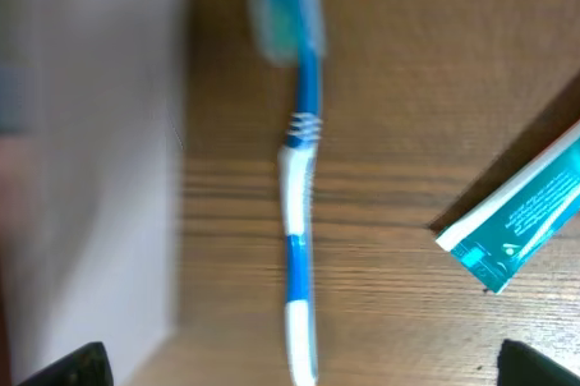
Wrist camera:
**Between the toothbrush at (288, 19) and the teal Colgate toothpaste tube at (497, 235), which would max() with key set to pixel x return, the teal Colgate toothpaste tube at (497, 235) or the toothbrush at (288, 19)?**
the teal Colgate toothpaste tube

**Would the claim 'the teal Colgate toothpaste tube at (497, 235) sits to the left of the toothbrush at (288, 19) from the camera's view' be a mistake?**
yes

**Cutting away the image from the bottom up, is the teal Colgate toothpaste tube at (497, 235) gone before the toothbrush at (288, 19)?**
yes

